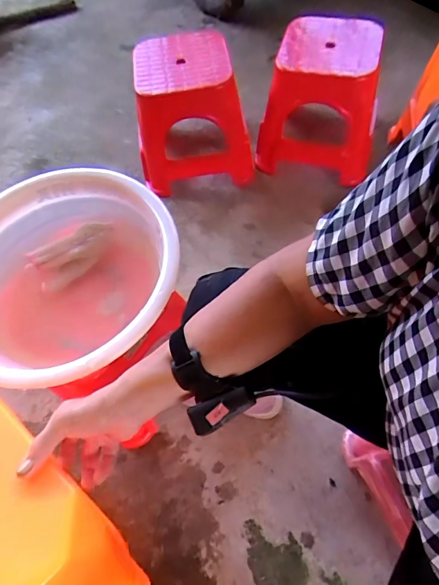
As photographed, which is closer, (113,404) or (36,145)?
(113,404)

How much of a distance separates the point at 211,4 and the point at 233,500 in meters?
2.076

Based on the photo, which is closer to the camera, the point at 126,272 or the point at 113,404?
the point at 113,404

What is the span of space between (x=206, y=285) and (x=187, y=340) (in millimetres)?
106

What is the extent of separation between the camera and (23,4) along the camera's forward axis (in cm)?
186.1

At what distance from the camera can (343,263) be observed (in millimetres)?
332

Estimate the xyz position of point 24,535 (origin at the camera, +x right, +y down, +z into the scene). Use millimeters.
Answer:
(-187, 232, 381)

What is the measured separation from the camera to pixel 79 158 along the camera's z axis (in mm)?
1385

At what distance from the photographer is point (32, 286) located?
2.299ft

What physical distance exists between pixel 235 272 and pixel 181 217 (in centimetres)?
73.3

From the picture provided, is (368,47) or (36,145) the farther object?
(36,145)

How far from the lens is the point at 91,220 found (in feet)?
2.497

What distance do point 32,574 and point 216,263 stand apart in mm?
887

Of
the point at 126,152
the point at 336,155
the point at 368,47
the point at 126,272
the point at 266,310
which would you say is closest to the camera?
the point at 266,310

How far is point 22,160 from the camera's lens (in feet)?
4.535

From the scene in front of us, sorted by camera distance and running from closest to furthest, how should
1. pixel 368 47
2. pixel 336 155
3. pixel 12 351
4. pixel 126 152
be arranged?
pixel 12 351, pixel 368 47, pixel 336 155, pixel 126 152

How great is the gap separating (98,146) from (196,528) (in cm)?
124.1

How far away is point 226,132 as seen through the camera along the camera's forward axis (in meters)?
1.196

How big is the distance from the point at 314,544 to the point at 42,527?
0.590 metres

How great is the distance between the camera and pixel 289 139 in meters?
1.192

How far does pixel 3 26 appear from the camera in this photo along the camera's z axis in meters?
1.783

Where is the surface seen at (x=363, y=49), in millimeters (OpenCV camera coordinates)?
(384, -646, 1057)

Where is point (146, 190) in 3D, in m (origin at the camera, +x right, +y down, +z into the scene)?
(-0.123, -0.171, 0.668)
